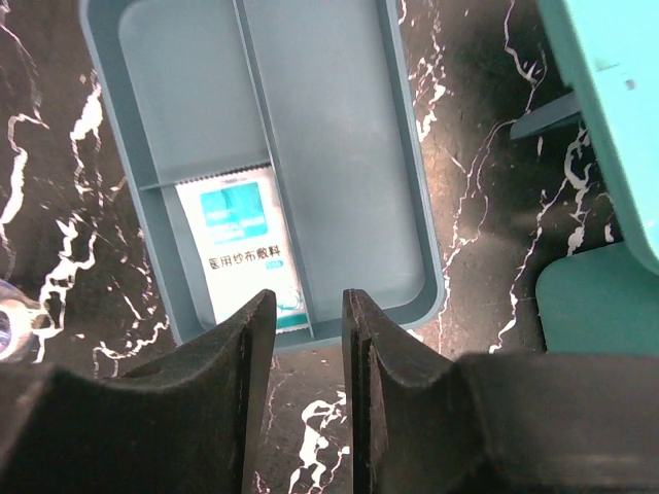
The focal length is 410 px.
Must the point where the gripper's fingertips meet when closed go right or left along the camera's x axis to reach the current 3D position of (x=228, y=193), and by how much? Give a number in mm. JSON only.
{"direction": "left", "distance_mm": 52}

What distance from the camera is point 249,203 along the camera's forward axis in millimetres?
240

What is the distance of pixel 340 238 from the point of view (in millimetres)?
247

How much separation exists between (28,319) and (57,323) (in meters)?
0.019

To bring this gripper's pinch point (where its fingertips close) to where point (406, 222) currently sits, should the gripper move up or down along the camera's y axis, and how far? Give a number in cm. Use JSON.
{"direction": "up", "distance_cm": 3.4}

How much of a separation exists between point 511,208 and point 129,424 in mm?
241

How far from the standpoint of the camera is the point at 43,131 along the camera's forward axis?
0.239m

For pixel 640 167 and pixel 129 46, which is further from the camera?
pixel 129 46

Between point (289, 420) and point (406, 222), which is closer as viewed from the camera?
point (406, 222)

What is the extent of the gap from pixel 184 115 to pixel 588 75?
199 millimetres

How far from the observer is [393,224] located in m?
0.245

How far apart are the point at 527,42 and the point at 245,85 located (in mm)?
161

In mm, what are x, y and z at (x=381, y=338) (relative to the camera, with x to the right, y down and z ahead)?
(12, 20, 94)

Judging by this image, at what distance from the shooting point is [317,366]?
263 millimetres

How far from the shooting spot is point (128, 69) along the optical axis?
230 millimetres

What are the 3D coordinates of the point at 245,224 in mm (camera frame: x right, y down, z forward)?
(-51, -16, 243)

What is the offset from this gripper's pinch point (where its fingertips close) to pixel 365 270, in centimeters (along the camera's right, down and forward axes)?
(2.9, -0.5, 10.1)

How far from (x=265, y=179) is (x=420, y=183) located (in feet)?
0.293

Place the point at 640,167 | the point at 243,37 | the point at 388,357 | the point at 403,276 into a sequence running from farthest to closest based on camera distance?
the point at 403,276 → the point at 243,37 → the point at 640,167 → the point at 388,357

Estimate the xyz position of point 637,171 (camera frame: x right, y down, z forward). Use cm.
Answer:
(10.4, -2.7, 13.5)

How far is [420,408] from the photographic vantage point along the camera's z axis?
0.047 m

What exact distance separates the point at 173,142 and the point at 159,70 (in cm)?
4.1

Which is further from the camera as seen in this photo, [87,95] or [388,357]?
[87,95]

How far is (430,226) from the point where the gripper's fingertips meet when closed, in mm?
98

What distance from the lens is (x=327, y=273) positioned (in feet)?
0.823

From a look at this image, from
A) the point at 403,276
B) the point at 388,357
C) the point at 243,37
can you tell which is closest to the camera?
the point at 388,357

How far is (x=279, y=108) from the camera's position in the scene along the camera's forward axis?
0.233m
